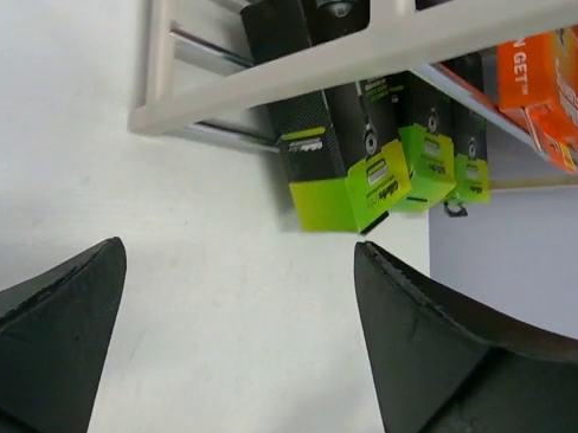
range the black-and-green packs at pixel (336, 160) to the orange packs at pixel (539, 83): 13.6 centimetres
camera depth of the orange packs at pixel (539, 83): 25.0 centimetres
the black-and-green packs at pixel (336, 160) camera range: 34.0 centimetres
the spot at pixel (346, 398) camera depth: 47.8 centimetres
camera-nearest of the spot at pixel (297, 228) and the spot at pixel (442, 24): the spot at pixel (442, 24)
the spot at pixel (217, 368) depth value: 35.1 centimetres
